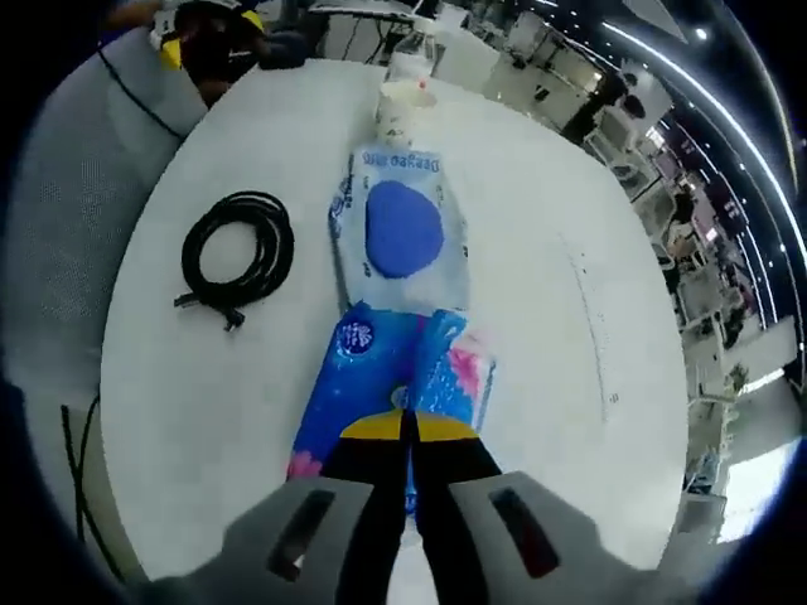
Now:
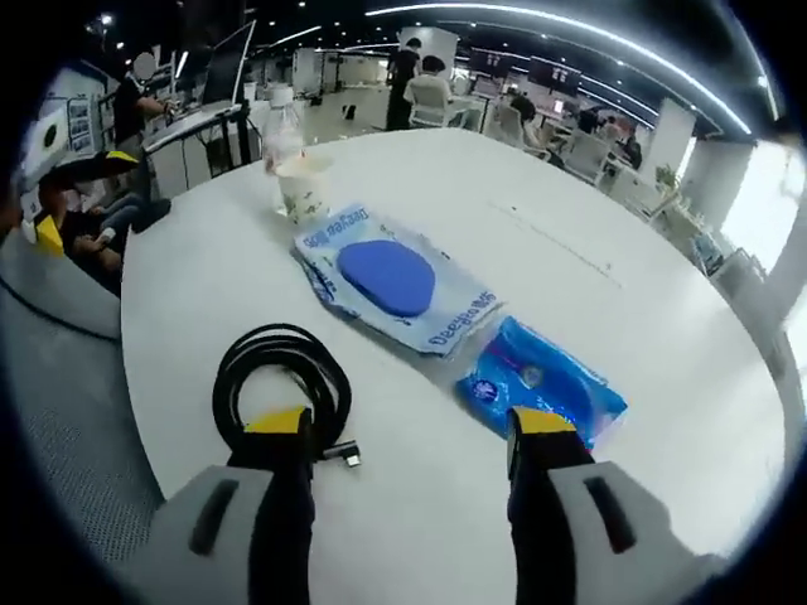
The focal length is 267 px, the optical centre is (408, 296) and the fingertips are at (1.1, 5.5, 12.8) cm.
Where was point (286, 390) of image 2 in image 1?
[244, 251]
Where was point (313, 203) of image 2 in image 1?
[395, 129]
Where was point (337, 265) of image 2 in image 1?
[370, 190]
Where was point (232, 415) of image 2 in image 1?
[198, 245]
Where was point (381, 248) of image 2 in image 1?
[418, 205]
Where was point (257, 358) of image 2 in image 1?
[246, 215]
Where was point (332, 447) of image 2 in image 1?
[233, 309]
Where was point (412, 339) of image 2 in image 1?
[354, 286]
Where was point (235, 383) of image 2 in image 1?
[216, 221]
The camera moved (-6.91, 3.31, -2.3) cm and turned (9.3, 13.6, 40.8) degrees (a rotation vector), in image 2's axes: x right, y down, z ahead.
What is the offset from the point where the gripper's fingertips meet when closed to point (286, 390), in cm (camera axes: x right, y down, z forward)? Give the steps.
Match in image 1: (244, 251)
Lens distortion: too large to triangulate
Depth ≈ 17.8 cm
Right of the camera ≈ -9.2 cm
Down from the camera ≈ 7.1 cm
Offset = (right, down, depth) - fingertips = (-9.2, 7.1, 17.8) - (1.1, 5.5, 12.8) = (-10.3, 1.6, 5.0) cm
Would the fingertips close on that exact spot? no
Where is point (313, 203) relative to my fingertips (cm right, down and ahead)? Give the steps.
Match in image 1: (395, 129)
Lens distortion: too large to triangulate
Depth ≈ 28.2 cm
Right of the camera ≈ -11.0 cm
Down from the camera ≈ -10.8 cm
Offset = (right, down, depth) - fingertips = (-11.0, -10.8, 28.2) - (1.1, 5.5, 12.8) = (-12.1, -16.3, 15.4) cm
Would the fingertips close on that exact spot? no
